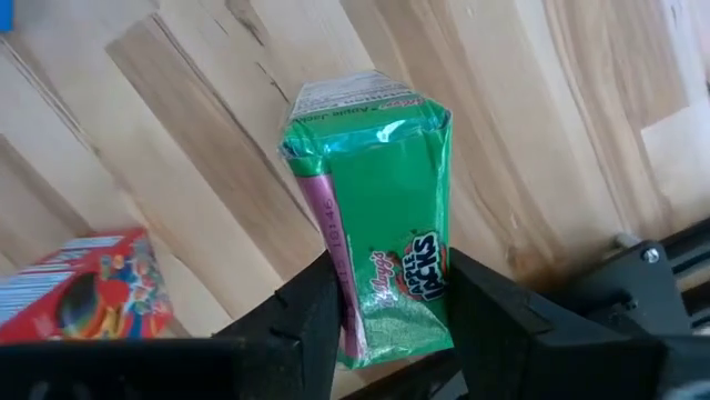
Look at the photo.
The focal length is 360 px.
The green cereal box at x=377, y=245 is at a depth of 0.091 meters.
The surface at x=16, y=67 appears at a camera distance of 0.212 meters.
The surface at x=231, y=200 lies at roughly 0.244 meters from the camera.
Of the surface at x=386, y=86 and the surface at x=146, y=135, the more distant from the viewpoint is the surface at x=146, y=135.
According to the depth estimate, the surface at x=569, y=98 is 0.229 meters from the camera.
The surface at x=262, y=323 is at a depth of 0.063 meters.
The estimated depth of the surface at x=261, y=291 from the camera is 0.269 meters.
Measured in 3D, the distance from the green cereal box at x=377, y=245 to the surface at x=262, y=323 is 0.037 meters.
